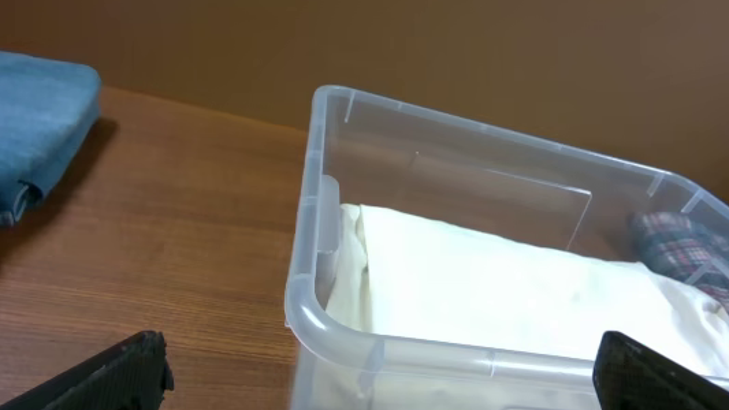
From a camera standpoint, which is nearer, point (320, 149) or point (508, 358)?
point (508, 358)

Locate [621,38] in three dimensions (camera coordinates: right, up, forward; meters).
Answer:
(0.334, 0.216, 0.552)

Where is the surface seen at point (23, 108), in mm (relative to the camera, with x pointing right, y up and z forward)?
(-286, 81, 383)

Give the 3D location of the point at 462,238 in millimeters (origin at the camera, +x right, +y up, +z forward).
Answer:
(78, -26, 345)

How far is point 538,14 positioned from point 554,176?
23.9cm

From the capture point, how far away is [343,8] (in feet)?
1.713

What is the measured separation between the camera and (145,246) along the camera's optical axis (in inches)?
13.92

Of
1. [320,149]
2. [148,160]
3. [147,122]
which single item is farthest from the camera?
[147,122]

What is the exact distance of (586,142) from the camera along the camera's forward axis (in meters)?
0.638

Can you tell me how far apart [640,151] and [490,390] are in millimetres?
624

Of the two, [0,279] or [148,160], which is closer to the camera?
[0,279]

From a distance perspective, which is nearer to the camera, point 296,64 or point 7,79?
point 7,79

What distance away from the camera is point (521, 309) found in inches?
11.60

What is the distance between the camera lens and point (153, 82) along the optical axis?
1.850ft

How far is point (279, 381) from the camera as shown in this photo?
28.3 centimetres

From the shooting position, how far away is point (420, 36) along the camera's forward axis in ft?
1.781

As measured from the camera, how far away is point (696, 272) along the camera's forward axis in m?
0.399

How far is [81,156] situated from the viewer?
16.96 inches

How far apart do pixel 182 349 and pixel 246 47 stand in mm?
384

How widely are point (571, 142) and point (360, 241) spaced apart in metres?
0.464

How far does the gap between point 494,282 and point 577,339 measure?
0.211ft

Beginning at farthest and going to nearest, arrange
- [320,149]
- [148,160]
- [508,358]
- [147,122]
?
[147,122] > [148,160] > [320,149] > [508,358]

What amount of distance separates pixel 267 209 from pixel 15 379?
22.9 centimetres
